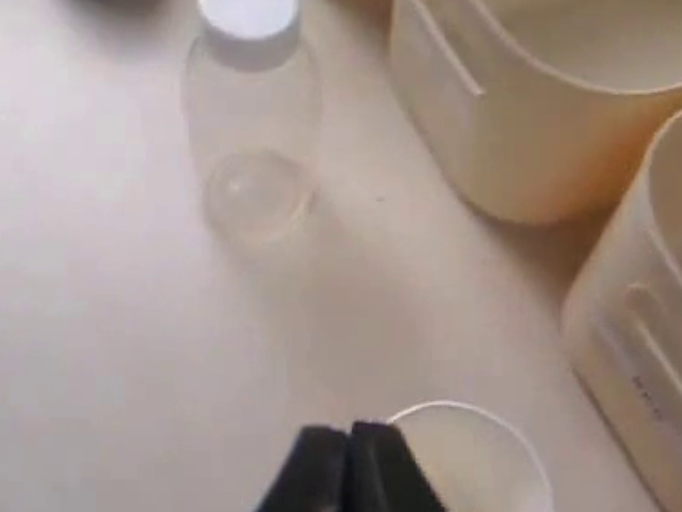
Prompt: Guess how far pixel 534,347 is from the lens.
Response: 44.8 cm

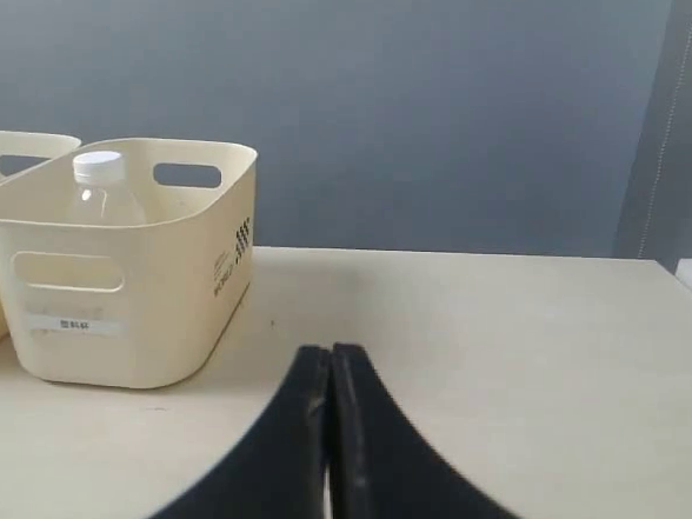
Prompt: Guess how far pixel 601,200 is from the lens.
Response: 88.5 cm

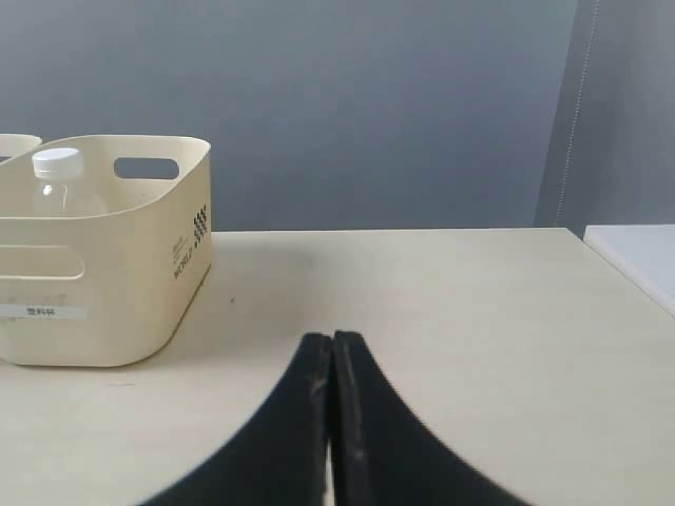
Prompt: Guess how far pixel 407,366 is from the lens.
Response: 44.3 cm

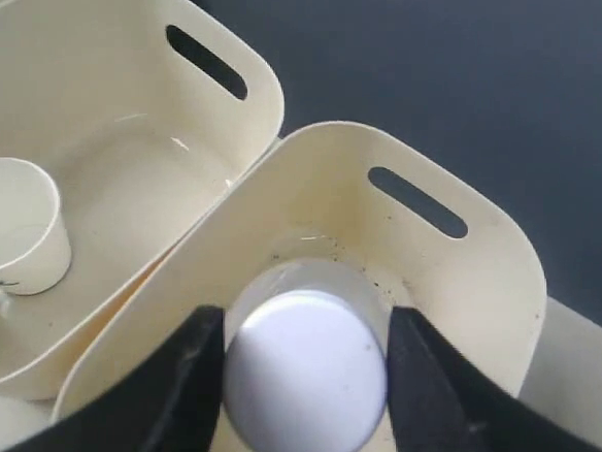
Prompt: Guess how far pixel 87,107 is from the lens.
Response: 39.9 cm

